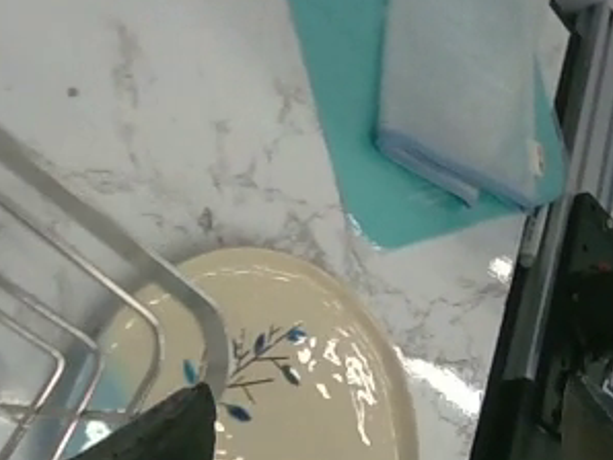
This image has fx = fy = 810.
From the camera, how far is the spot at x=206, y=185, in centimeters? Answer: Looking through the camera, the spot at x=206, y=185 is about 40.3 cm away.
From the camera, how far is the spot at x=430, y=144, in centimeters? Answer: Looking through the camera, the spot at x=430, y=144 is about 50.5 cm away.
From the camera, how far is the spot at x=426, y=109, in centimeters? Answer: Looking through the camera, the spot at x=426, y=109 is about 51.5 cm away.
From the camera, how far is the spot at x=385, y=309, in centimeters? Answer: Looking through the camera, the spot at x=385, y=309 is about 46.8 cm away.
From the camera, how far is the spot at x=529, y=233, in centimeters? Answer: Looking through the camera, the spot at x=529, y=233 is about 59.3 cm away.
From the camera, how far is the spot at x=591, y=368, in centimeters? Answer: Looking through the camera, the spot at x=591, y=368 is about 57.8 cm away.
